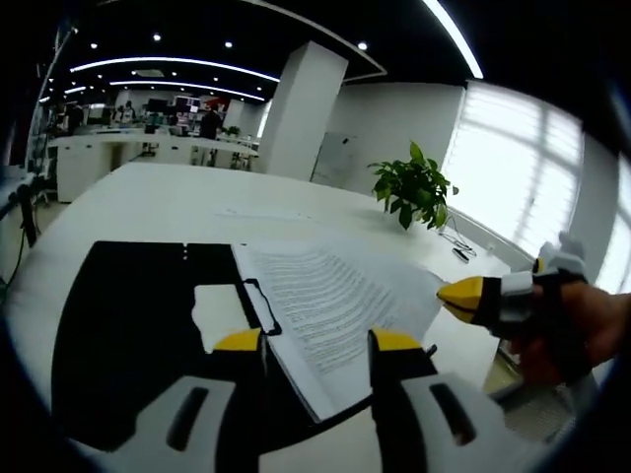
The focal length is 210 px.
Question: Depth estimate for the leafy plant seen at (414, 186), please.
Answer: around 2.5 ft

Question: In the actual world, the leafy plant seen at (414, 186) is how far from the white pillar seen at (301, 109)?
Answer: around 7.8 ft

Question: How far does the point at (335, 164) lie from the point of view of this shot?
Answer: around 11.1 ft

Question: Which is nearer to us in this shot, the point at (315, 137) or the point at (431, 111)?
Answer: the point at (431, 111)

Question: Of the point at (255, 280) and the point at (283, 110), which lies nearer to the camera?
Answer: the point at (255, 280)

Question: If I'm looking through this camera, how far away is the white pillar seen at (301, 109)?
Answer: around 8.1 ft

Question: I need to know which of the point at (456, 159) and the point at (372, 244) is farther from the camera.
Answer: the point at (456, 159)

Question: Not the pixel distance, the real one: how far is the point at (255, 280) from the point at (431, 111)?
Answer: around 10.0 ft

